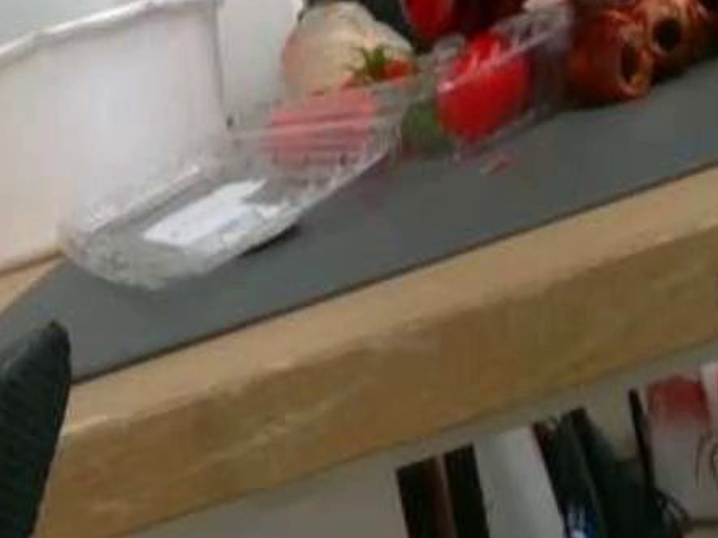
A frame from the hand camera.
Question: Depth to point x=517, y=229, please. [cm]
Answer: ~22.8 cm.

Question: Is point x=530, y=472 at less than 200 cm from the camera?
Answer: Yes.

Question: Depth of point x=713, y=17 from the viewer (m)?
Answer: ~0.360 m.

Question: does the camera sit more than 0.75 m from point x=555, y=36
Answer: No.

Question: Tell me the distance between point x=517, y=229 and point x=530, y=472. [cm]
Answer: ~104.1 cm.

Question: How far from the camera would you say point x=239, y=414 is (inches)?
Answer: ~7.5 in.

